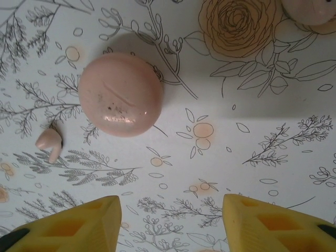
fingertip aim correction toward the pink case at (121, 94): 2.6 centimeters to the left, 4.1 centimeters up
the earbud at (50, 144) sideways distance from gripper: 8.7 centimeters to the left
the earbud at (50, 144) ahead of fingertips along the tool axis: 5.8 centimeters
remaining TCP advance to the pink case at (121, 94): 3.6 centimeters
